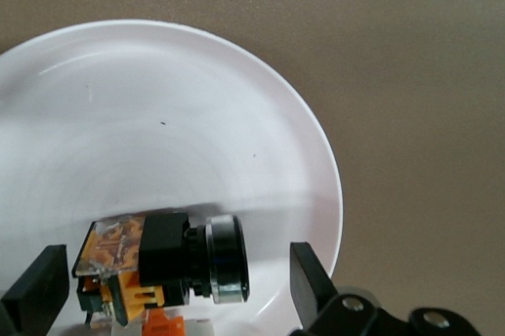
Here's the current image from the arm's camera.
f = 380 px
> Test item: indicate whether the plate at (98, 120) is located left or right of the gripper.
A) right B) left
B)
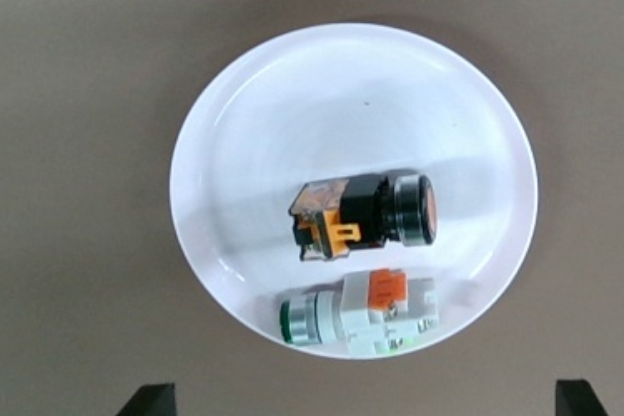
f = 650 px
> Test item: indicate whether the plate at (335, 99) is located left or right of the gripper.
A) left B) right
A)
